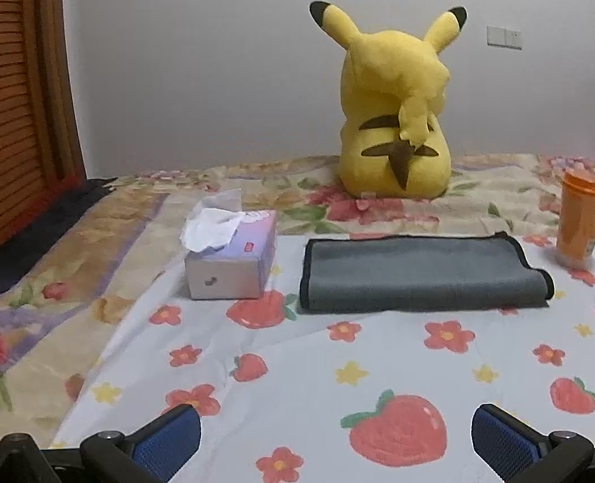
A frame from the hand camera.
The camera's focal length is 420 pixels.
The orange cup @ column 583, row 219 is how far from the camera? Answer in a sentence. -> The depth of the orange cup @ column 583, row 219 is 49.2 cm.
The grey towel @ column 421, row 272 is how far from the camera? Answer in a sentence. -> The depth of the grey towel @ column 421, row 272 is 50.8 cm.
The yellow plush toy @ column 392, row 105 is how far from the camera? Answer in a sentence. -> The depth of the yellow plush toy @ column 392, row 105 is 79.8 cm.
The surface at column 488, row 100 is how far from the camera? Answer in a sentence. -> The depth of the surface at column 488, row 100 is 171.2 cm.
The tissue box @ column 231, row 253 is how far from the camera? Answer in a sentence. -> The depth of the tissue box @ column 231, row 253 is 48.6 cm.
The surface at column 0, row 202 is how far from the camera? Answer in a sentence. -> The depth of the surface at column 0, row 202 is 70.3 cm.
